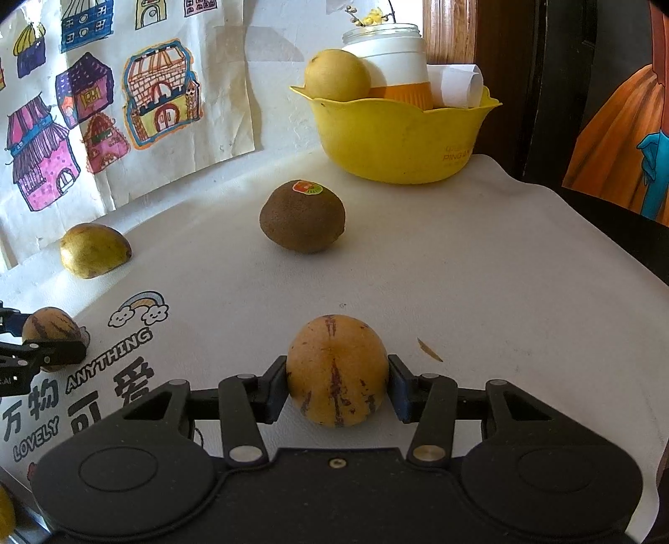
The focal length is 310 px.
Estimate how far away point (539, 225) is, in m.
0.256
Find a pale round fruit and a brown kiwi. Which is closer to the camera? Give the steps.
Pale round fruit: pixel (338, 359), depth ≈ 11.0 cm
Brown kiwi: pixel (303, 216), depth ≈ 21.3 cm
Comparison: 11.0 < 21.3
Answer: pale round fruit
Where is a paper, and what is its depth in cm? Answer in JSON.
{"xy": [119, 98], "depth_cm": 20.3}
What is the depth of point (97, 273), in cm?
22.5
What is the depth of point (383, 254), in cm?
23.3
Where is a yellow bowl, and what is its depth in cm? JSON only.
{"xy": [377, 138], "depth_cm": 24.6}
